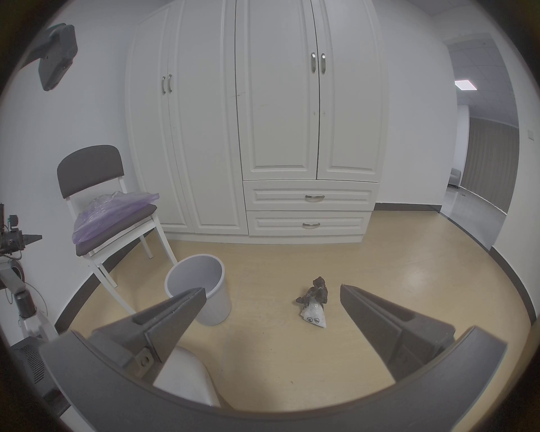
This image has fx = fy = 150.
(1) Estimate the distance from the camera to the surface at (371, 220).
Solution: approx. 1.201 m
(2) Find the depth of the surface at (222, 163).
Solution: approx. 0.742 m
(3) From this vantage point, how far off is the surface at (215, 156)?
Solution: approx. 0.725 m
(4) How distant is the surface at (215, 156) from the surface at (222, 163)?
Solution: approx. 0.052 m
